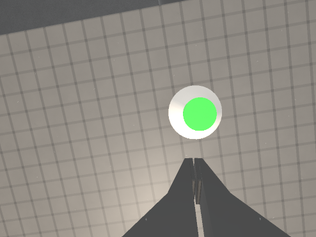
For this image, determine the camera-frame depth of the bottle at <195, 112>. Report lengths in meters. 0.159
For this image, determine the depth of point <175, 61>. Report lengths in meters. 0.338
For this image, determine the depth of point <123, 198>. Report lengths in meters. 0.366
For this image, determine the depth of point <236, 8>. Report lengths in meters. 0.319
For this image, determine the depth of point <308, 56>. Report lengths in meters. 0.306
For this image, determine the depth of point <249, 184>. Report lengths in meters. 0.331
